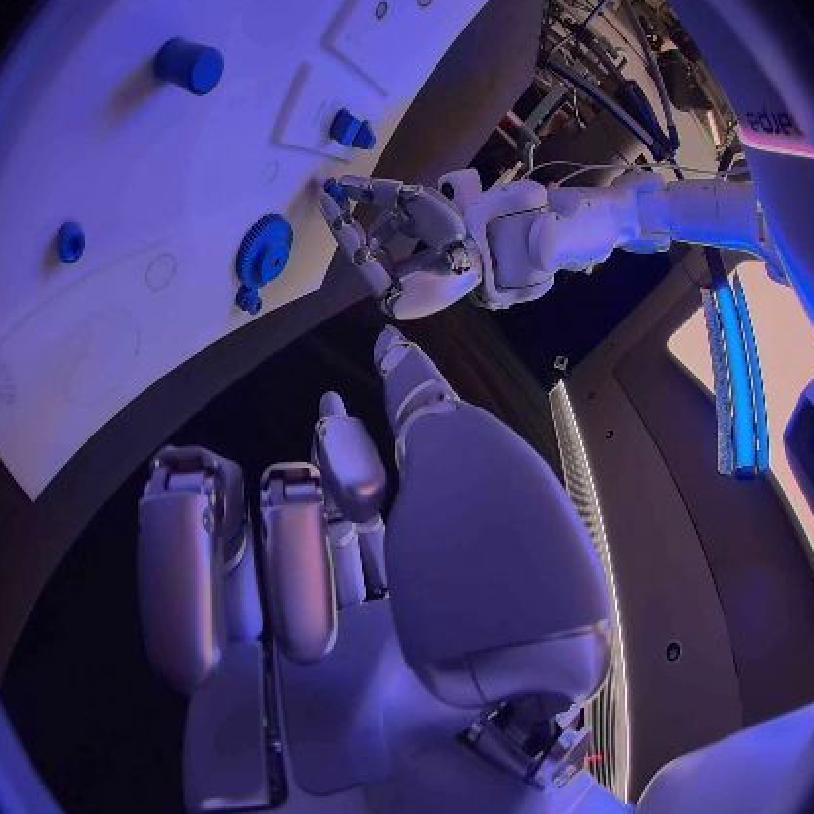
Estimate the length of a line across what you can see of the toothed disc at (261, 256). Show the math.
Physical size ≈ 5.7 cm
Endpoints: (247, 286), (280, 219)
Size in pixels = √((280 - 247)² + (286 - 219)²) = 75 px
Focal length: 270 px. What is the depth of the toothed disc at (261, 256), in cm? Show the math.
Depth = focal length · physical size / size in pixels = 270 · 5.7 / 75 = 20.5 cm
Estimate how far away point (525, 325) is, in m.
2.502
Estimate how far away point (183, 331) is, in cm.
17.5
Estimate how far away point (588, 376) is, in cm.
238.7
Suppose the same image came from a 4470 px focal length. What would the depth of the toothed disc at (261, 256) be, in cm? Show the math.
Depth = focal length · physical size / size in pixels = 4470 · 5.7 / 75 = 339.7 cm
